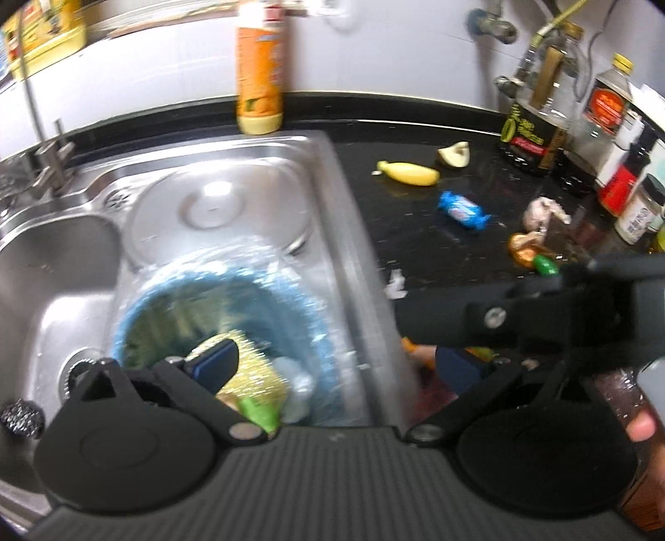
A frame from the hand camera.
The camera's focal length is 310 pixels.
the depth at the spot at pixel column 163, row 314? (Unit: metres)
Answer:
0.229 metres.
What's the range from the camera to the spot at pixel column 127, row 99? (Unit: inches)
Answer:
12.7 inches.
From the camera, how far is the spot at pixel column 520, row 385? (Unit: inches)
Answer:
3.0 inches.
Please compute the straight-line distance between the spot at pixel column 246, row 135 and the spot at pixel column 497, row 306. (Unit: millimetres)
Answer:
381 millimetres.
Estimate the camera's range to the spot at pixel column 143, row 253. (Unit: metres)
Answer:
0.250 metres.
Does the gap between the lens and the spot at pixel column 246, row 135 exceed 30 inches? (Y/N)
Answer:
N.
